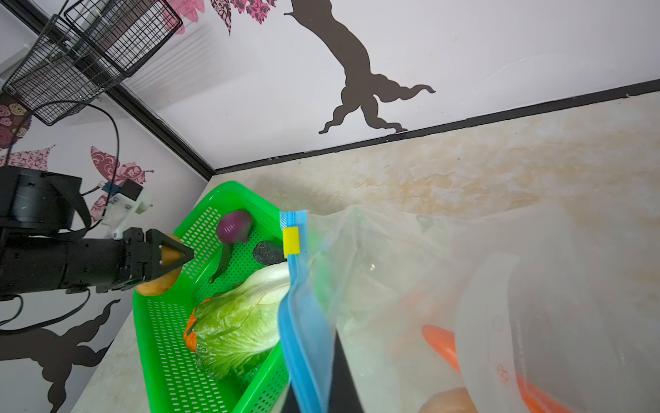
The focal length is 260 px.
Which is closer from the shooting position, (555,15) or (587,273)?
(587,273)

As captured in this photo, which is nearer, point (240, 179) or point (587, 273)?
point (587, 273)

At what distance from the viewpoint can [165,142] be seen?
72.7 cm

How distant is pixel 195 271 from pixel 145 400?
0.679ft

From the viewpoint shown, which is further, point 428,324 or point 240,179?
point 240,179

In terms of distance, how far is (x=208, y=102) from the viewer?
61.4 centimetres

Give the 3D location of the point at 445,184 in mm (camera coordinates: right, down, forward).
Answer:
(173, -32, 394)

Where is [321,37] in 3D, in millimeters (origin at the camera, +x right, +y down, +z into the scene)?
(-15, -274, 432)

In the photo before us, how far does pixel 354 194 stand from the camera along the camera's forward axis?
47.0 centimetres

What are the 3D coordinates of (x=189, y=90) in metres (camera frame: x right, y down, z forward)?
(-0.341, -0.263, 0.599)

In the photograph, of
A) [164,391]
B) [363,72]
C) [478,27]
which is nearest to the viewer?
[164,391]

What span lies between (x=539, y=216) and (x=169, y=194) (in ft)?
2.76

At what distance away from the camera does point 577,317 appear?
0.835ft

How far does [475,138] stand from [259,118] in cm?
45.9

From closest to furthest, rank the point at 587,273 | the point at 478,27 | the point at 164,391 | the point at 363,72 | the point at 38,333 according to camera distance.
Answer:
the point at 587,273
the point at 164,391
the point at 478,27
the point at 363,72
the point at 38,333

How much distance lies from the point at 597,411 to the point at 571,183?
0.21 meters

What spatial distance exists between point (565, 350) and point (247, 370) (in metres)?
0.35

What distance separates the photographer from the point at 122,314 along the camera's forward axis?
0.65 meters

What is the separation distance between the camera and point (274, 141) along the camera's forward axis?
655mm

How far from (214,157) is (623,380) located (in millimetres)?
854

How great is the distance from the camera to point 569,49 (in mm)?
356

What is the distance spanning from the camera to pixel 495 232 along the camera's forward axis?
1.066 feet

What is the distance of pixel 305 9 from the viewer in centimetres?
40.2
